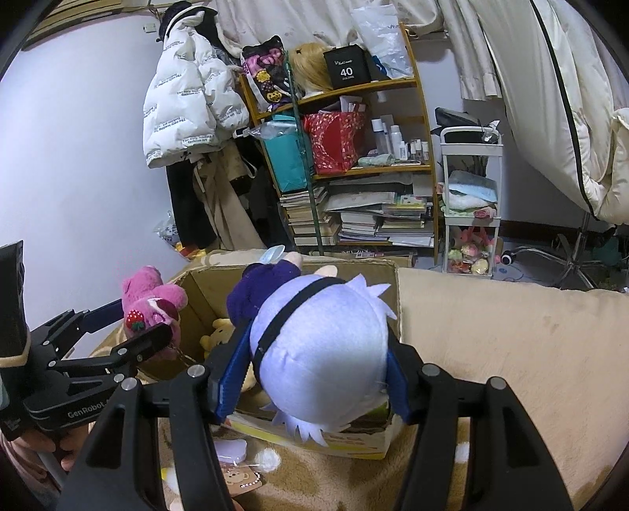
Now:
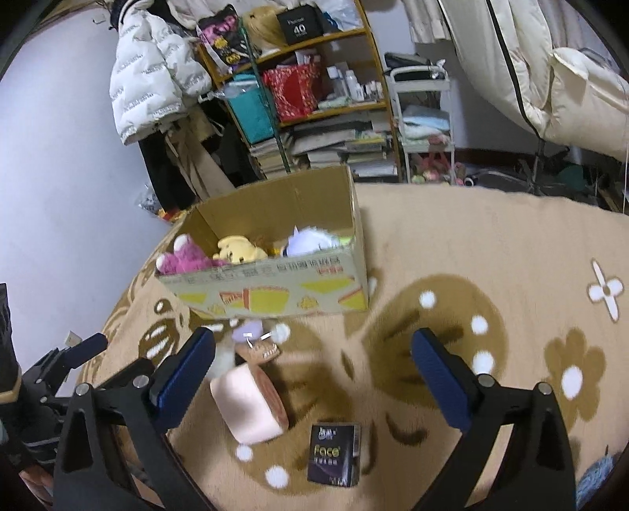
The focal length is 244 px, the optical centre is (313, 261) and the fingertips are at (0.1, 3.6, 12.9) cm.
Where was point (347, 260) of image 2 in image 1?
[373, 441]
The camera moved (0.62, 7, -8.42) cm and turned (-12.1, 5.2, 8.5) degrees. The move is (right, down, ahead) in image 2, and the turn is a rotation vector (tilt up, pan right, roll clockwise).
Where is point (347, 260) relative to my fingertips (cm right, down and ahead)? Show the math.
Same point in image 1: (373, 441)
Lens distortion: too large to triangulate
Depth by eye ~ 20.9 cm
Right of the camera = (x - centre x) * depth / focal length = (347 - 313) * 20.9 / 244 = 2.9 cm
Down from the camera = (y - centre y) * depth / focal length = (260 - 261) * 20.9 / 244 = -0.1 cm
From the fingertips = (right, down, depth) - fingertips = (2.9, -0.1, 20.9) - (0.1, 3.6, 12.9) = (2.8, -3.7, 8.0) cm
Between the fingers? no
